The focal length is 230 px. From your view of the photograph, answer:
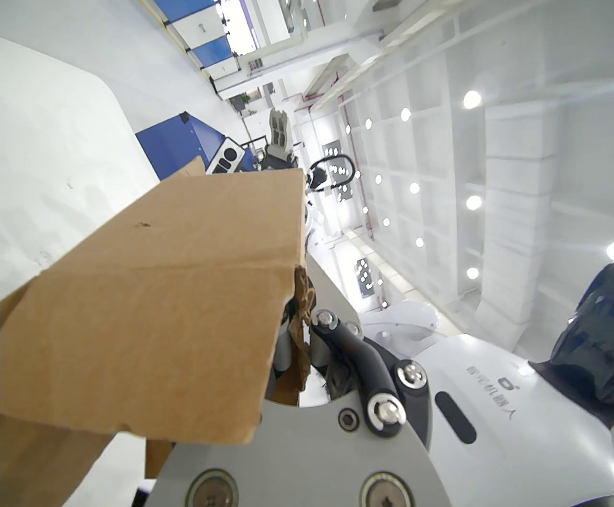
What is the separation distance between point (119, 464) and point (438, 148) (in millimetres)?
6708

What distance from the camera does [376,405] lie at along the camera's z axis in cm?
6.0

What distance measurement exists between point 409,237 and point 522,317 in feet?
10.963

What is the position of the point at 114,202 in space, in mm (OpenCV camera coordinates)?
(-348, -107, 417)

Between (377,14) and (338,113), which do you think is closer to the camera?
(377,14)

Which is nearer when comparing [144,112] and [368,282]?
[144,112]

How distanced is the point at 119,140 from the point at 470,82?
6440 millimetres

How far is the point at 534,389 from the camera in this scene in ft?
0.928

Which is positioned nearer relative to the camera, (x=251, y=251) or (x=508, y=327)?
(x=251, y=251)

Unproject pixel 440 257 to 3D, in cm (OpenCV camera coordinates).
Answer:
(391.4, -5.9, 626.0)

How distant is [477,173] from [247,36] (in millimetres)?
6185

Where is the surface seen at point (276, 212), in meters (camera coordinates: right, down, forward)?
(-0.008, -0.016, 0.082)

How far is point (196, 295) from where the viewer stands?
0.169ft

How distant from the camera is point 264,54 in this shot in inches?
212.77

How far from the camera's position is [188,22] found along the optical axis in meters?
3.582

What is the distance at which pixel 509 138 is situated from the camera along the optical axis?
13.058 feet

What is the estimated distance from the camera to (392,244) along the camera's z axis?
301.99 inches

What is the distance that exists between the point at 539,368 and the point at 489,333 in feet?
24.074

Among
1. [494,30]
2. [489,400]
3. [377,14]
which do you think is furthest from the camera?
[377,14]

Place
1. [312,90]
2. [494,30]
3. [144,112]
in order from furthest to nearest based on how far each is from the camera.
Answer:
1. [312,90]
2. [494,30]
3. [144,112]

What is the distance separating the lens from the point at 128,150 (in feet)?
1.682

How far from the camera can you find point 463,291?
19.993 feet

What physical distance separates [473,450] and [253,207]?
1.228ft
